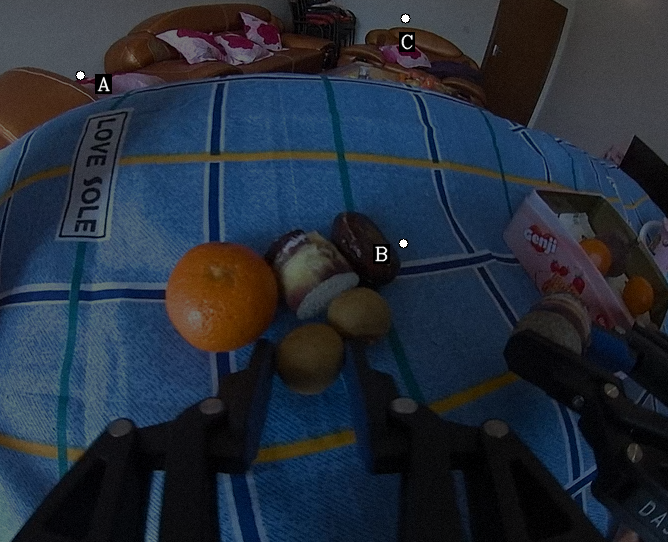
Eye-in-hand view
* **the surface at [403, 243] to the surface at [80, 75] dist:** 2324 mm
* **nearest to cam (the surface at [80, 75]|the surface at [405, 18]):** the surface at [80, 75]
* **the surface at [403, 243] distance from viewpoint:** 181 mm
